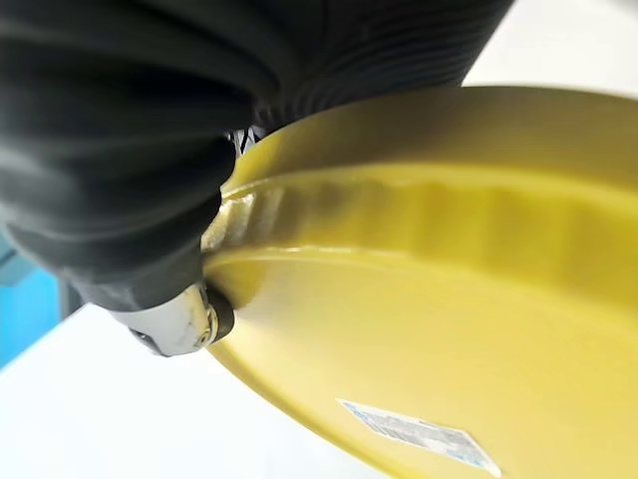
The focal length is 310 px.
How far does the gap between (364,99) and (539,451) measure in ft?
0.425

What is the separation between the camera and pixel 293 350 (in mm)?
125

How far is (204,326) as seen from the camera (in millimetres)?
94

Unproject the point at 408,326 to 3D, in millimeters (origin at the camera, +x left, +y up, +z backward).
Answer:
(-26, -19, -81)

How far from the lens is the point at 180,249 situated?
63 mm

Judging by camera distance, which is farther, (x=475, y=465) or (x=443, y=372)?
(x=475, y=465)

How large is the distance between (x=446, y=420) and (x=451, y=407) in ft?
0.050

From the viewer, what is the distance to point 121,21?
0.038 m

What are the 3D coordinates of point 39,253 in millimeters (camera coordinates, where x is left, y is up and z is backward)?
(50, 0, -58)

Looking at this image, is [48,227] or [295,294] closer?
[48,227]

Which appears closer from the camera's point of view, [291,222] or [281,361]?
[291,222]

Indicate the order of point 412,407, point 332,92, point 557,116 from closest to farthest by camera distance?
point 557,116 → point 332,92 → point 412,407

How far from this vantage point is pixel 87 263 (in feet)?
0.189

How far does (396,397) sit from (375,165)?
9.8 centimetres

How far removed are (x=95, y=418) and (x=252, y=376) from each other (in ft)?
2.683

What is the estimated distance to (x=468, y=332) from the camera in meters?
0.072

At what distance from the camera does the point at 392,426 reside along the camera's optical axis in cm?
14.8

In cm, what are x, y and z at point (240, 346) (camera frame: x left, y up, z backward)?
(3.0, -4.3, -14.5)

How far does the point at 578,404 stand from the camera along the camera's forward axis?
0.076m

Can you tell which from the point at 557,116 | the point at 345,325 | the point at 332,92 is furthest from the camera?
the point at 345,325

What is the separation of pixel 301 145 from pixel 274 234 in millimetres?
22

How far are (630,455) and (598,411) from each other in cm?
3.0

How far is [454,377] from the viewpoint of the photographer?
91mm
